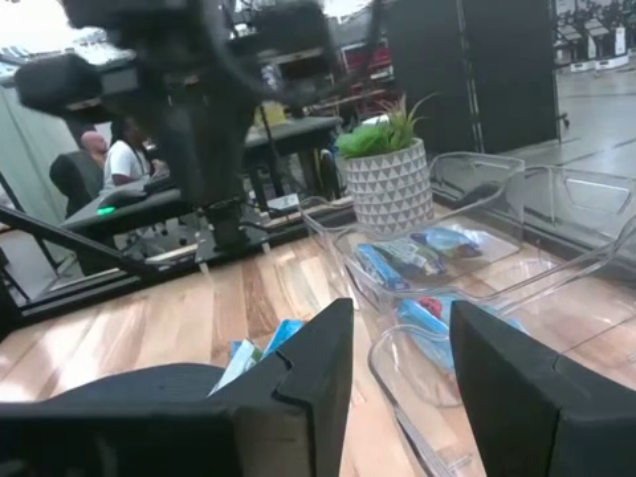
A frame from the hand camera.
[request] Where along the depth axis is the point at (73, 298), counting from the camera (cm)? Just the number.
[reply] 72.6
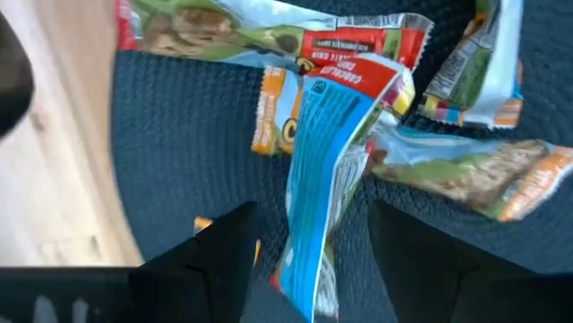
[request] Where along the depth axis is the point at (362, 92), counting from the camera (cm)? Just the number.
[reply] 10.1
